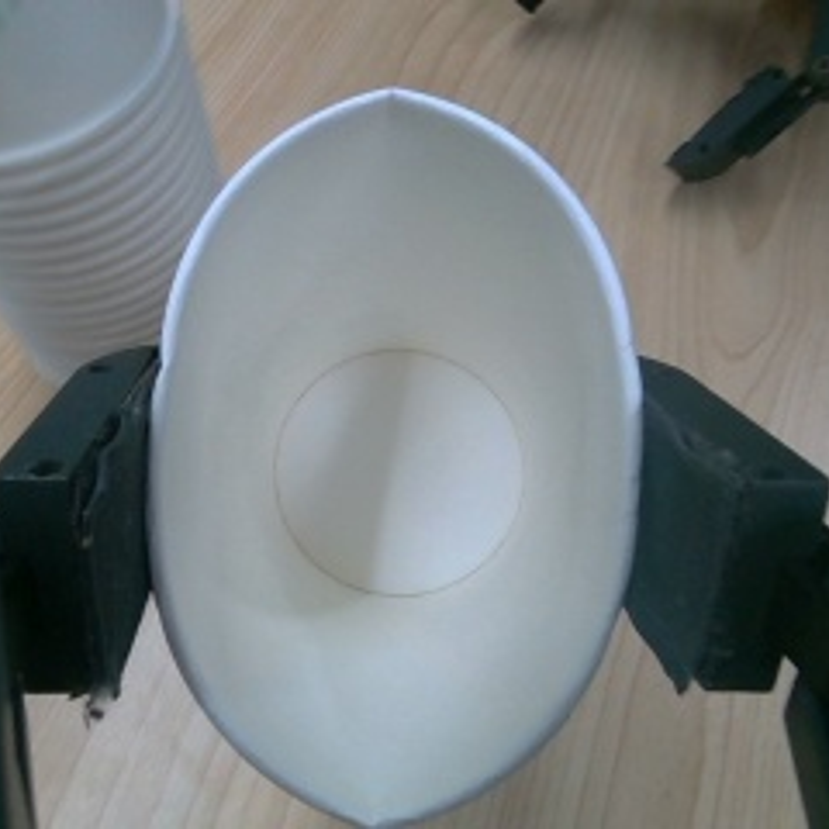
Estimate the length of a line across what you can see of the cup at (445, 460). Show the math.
True size ≈ 5.7 cm
Endpoints: (154, 448), (634, 468)
Size in the image = √((634 - 154)² + (468 - 448)²) = 480 px
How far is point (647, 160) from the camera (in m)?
0.263
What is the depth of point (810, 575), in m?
0.070
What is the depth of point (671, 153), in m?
0.264
